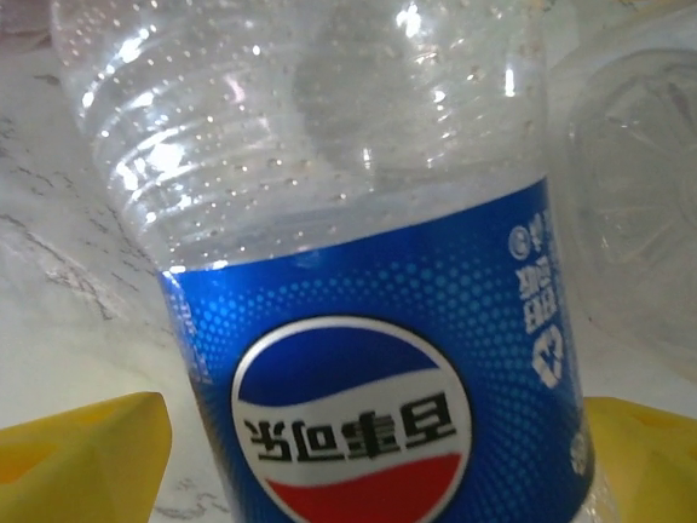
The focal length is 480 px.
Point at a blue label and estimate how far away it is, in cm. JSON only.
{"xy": [385, 378], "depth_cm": 4.9}
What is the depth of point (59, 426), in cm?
7.5
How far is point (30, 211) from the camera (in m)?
0.097
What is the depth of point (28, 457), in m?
0.071
